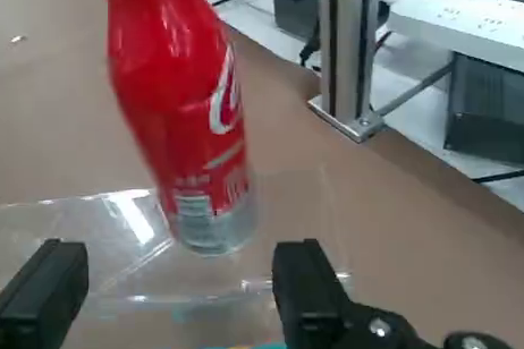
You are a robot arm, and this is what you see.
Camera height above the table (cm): 36.0
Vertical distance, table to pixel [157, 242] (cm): 15.1
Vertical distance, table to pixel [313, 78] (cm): 0.0
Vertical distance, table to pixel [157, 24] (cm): 28.6
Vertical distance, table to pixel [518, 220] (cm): 0.0
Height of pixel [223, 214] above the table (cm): 18.6
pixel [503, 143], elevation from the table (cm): 2.4
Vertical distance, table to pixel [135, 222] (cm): 15.2
